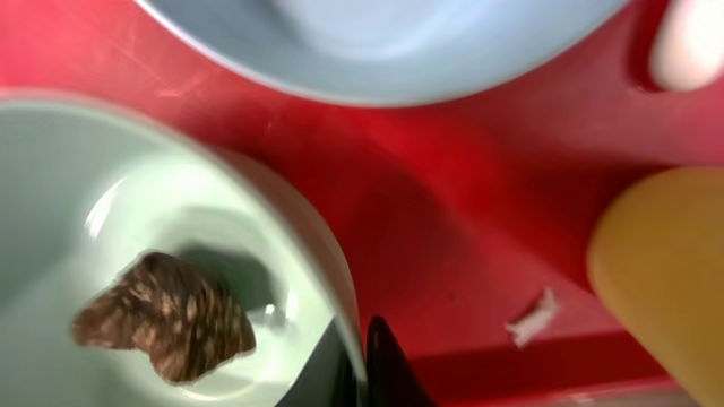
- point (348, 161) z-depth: 5 in
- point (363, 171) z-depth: 5 in
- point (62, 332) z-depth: 4 in
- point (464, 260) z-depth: 5 in
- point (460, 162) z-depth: 5 in
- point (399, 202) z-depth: 5 in
